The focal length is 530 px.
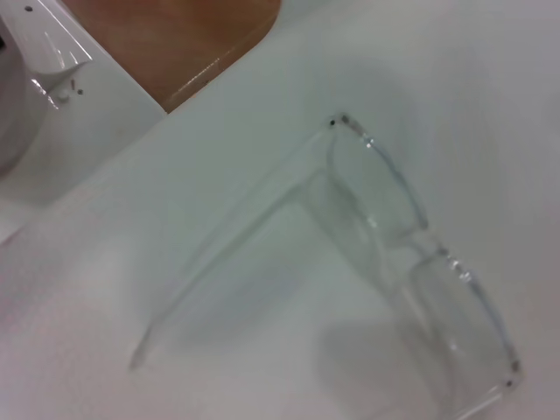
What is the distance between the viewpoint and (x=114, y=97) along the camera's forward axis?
59.2 cm

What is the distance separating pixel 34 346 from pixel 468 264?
0.677ft

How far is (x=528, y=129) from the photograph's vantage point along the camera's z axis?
28.9 cm

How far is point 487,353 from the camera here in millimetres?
272

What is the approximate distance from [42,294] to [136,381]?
5.4 centimetres

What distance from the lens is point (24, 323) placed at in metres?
0.22

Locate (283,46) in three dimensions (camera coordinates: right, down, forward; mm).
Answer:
(-1, -80, 259)

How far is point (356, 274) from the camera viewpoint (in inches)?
10.17

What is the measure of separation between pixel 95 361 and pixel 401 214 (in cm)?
15.7

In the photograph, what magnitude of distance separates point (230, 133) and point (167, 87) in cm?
55.5

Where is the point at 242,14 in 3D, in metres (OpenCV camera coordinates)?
(-0.066, -0.300, 0.813)

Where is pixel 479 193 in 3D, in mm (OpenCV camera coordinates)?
(101, -9, 279)

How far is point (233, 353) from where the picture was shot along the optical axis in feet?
0.79

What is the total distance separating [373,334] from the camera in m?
0.26

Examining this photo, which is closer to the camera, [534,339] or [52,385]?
[52,385]

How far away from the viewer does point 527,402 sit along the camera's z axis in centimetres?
27.6

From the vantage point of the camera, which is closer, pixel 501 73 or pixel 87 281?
pixel 87 281

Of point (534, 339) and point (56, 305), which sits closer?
point (56, 305)

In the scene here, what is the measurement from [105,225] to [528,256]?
21.4cm

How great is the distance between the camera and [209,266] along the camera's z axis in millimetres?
242

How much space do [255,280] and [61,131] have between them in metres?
0.42
